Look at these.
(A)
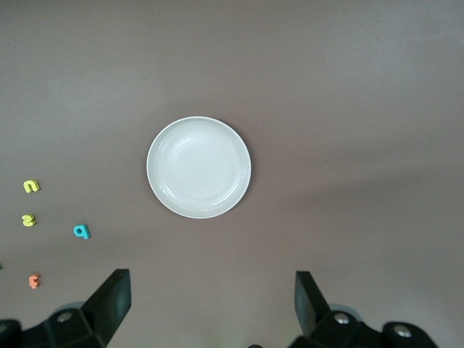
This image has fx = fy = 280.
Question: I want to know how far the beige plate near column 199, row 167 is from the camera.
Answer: Approximately 0.554m

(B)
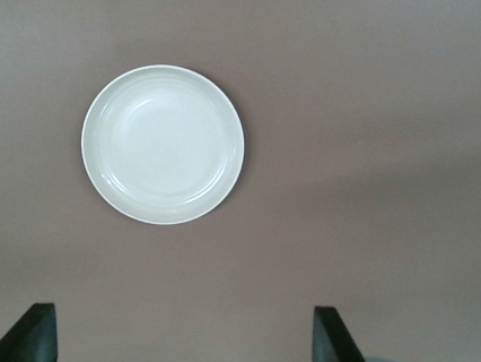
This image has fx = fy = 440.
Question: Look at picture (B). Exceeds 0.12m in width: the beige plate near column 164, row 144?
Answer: Yep

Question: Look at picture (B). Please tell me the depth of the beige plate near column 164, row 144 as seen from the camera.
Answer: Approximately 0.554m

